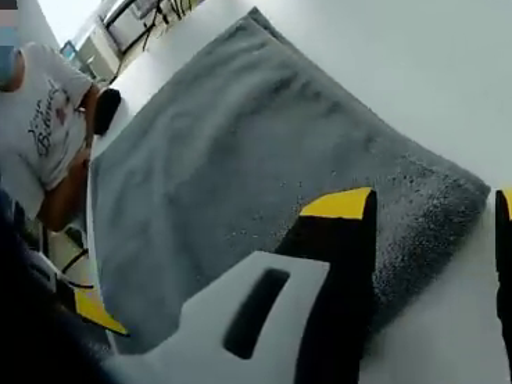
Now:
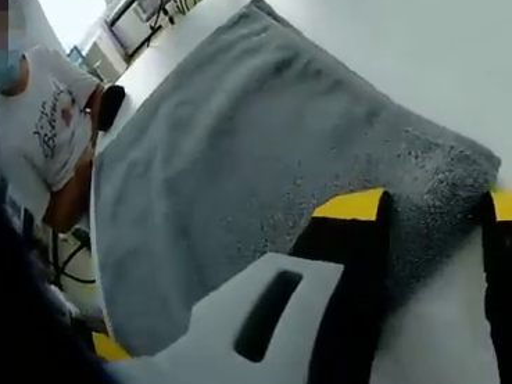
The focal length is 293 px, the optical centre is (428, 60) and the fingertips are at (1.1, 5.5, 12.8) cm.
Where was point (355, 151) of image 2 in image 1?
[354, 175]
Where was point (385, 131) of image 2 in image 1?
[381, 155]
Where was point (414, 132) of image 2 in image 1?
[410, 158]
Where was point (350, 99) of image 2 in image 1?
[348, 122]
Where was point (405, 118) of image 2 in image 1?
[402, 144]
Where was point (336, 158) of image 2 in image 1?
[335, 181]
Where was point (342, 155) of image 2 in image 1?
[341, 178]
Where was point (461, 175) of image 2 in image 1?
[454, 202]
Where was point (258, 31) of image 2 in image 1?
[256, 45]
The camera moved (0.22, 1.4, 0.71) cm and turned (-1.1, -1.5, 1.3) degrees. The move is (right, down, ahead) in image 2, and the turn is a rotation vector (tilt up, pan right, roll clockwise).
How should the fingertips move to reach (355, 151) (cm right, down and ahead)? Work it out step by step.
Match in image 1: (354, 175)
Lens distortion: too large to triangulate
Depth ~ 14.4 cm
Right of the camera ~ -3.8 cm
Down from the camera ~ 4.8 cm
Offset = (right, down, depth) - fingertips = (-3.8, 4.8, 14.4) - (1.1, 5.5, 12.8) = (-4.9, -0.7, 1.6) cm
Between the fingers? no
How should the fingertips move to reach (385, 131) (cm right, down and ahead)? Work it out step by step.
Match in image 1: (381, 155)
Lens distortion: too large to triangulate
Depth ~ 14.8 cm
Right of the camera ~ -2.3 cm
Down from the camera ~ 3.7 cm
Offset = (right, down, depth) - fingertips = (-2.3, 3.7, 14.8) - (1.1, 5.5, 12.8) = (-3.4, -1.8, 2.0) cm
Between the fingers? no
